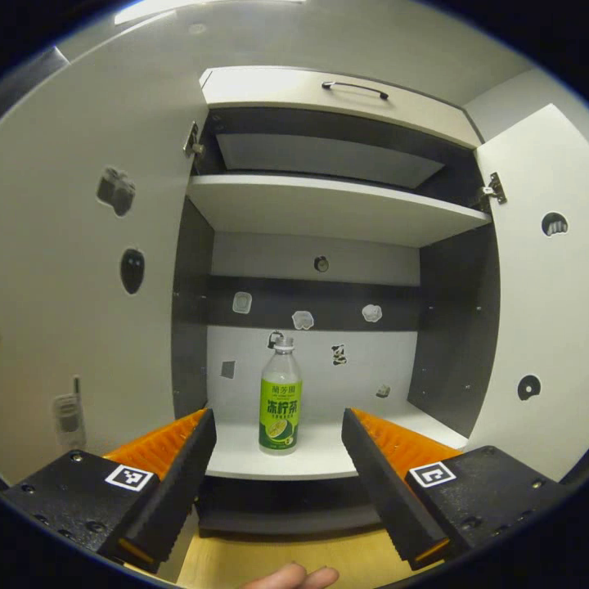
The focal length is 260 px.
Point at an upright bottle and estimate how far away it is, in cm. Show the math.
Position in the image: (279, 406)
Opposite edges: (260, 391), (301, 394)
Size in pixels = √((301 - 260)² + (394 - 391)²) = 41 px
Real size ≈ 5.7 cm
Distance = focal length · real size / size in pixels = 260 · 5.7 / 41 = 36.1 cm
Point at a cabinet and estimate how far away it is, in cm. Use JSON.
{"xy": [327, 208], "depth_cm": 37.5}
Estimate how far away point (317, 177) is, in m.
0.548
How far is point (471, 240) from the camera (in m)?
0.359
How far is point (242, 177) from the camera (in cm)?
30.4
